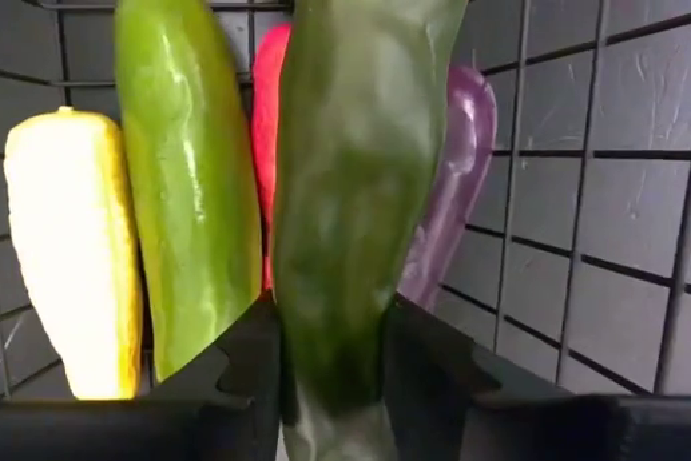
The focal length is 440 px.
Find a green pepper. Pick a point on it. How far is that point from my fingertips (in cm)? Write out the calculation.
Where the fingertips would meet: pixel (340, 311), depth ≈ 10.9 cm
Green pepper: pixel (187, 147), depth ≈ 13.9 cm
Forward = object depth - fingertip depth = 13.9 - 10.9 = 3.0 cm
Right of the fingertips ≈ -4.5 cm
Down from the fingertips ≈ -4.7 cm
Straight-line distance = sqrt(forward^2 + right^2 + down^2) = sqrt(3.0^2 + (-4.5)^2 + (-4.7)^2) = 7.2 cm
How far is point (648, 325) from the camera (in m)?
0.201
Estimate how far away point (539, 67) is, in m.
0.179
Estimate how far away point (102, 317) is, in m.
0.164
